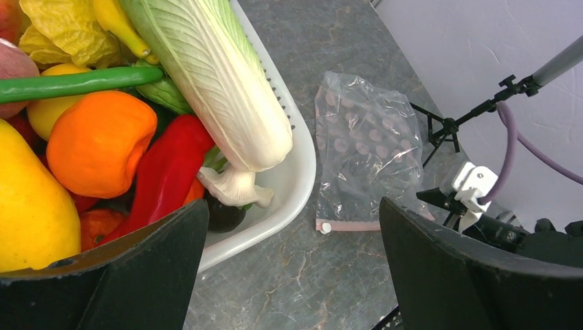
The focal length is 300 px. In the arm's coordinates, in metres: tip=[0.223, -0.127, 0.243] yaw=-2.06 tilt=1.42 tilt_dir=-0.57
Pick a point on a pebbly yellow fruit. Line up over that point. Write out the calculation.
Pebbly yellow fruit: pixel (39, 218)
Going straight down, the gripper lands at: (232, 247)
Gap right in the picture ≈ -0.124 m
Gap up in the picture ≈ 0.008 m
Picture right, in the arm's axes = (cos(yaw), sin(yaw)) = (cos(-2.06), sin(-2.06)) = (-0.470, -0.883)
Picture up, in the arm's axes = (-sin(yaw), cos(yaw)) = (0.883, -0.470)
Move = gap right · picture right + gap up · picture up = -0.124 · (-0.470, -0.883) + 0.008 · (0.883, -0.470) = (0.065, 0.106) m
Target = tip + move = (0.223, -0.127) + (0.065, 0.106) = (0.288, -0.021) m
Distance to move = √(0.065² + 0.106²) = 0.124 m
Lined up to begin with (within 0.02 m)? 0.124 ≥ 0.02, so no
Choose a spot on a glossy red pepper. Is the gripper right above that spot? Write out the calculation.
Glossy red pepper: pixel (170, 161)
Going straight down, the gripper lands at: (232, 247)
Gap right in the picture ≈ -0.055 m
Gap up in the picture ≈ 0.071 m
Picture right, in the arm's axes = (cos(yaw), sin(yaw)) = (cos(-2.06), sin(-2.06)) = (-0.470, -0.883)
Picture up, in the arm's axes = (-sin(yaw), cos(yaw)) = (0.883, -0.470)
Move = gap right · picture right + gap up · picture up = -0.055 · (-0.470, -0.883) + 0.071 · (0.883, -0.470) = (0.089, 0.015) m
Target = tip + move = (0.223, -0.127) + (0.089, 0.015) = (0.312, -0.112) m
Distance to move = √(0.089² + 0.015²) = 0.090 m
Lined up (within 0.02 m)? 0.090 ≥ 0.02, so no
